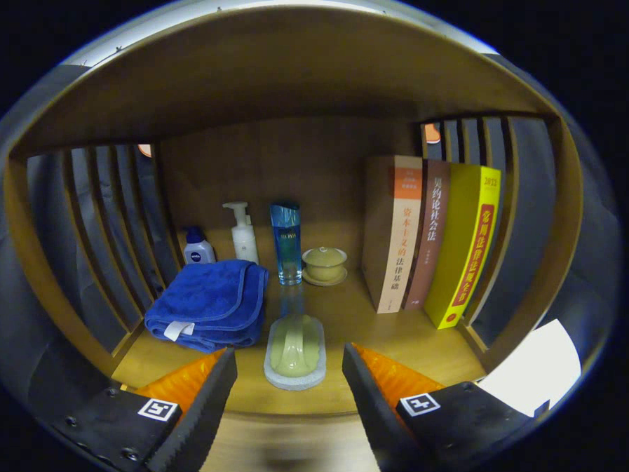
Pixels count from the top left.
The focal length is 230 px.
Q1. Give me the width of the little ceramic cup at pixel (323, 258), please.
A. 243 mm
B. 66 mm
C. 127 mm
A1. B

Q2. Between the little ceramic cup at pixel (323, 258) and the white pump bottle at pixel (242, 232), how far is it?
A. 84 mm
B. 168 mm
A2. B

Q3. In terms of distance to the camera, which is greater: the blue towel at pixel (214, 293) or the white pump bottle at pixel (242, 232)?
A. the white pump bottle
B. the blue towel
A3. A

Q4. Need depth of the little ceramic cup at pixel (323, 258) from the camera.
A. 422 mm
B. 263 mm
A4. A

